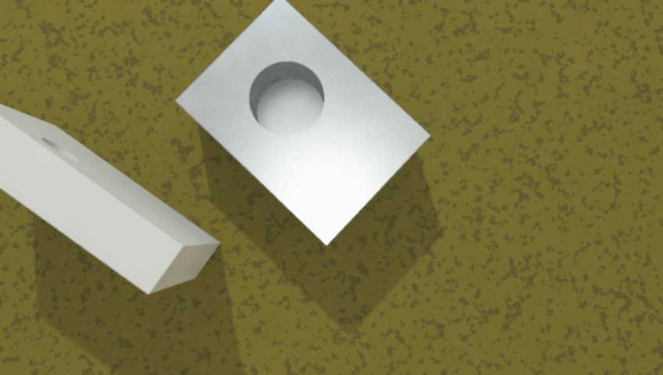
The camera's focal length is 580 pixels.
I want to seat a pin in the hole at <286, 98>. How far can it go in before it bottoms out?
3.0cm
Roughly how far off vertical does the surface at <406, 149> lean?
90 degrees
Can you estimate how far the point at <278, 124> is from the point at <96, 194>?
9.7cm
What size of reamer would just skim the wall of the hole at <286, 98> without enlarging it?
3.4cm
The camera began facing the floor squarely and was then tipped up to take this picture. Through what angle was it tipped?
4 degrees
